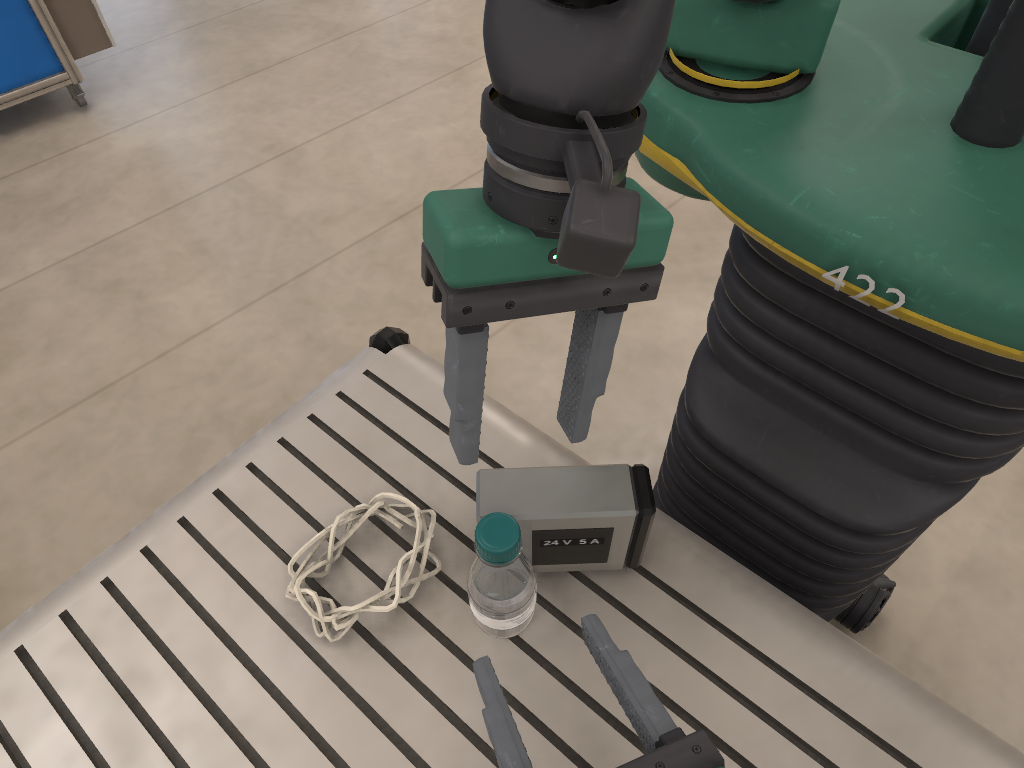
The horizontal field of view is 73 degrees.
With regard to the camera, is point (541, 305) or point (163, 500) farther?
point (163, 500)

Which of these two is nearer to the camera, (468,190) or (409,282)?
(468,190)

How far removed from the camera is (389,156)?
8.154 ft

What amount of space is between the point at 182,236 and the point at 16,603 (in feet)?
3.970

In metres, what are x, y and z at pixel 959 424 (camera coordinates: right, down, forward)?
(0.388, 0.035, 0.599)

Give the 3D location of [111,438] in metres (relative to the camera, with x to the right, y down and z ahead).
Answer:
(-1.005, 0.137, 1.731)

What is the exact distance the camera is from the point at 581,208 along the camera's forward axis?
0.230 metres

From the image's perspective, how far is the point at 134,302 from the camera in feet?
6.685

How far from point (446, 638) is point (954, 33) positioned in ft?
2.452

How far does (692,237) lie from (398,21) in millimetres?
1905

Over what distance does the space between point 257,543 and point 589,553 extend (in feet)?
0.951

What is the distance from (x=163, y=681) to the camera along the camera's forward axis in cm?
53.3

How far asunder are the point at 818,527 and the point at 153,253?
214.0cm

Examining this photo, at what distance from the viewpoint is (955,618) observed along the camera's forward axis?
1.406 metres

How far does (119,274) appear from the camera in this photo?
83.32 inches

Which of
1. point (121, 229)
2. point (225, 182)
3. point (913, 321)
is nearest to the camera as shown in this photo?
point (913, 321)

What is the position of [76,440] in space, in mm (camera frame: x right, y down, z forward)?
(-1092, 142, 1729)

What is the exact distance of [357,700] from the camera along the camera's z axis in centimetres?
53.0

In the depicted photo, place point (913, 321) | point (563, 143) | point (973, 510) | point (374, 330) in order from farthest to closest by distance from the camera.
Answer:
point (374, 330)
point (973, 510)
point (913, 321)
point (563, 143)

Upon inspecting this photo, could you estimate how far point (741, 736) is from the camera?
501mm

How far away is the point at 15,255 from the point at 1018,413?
259.7 centimetres

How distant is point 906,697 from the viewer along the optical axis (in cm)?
51.6

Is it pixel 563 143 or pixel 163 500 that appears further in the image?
pixel 163 500
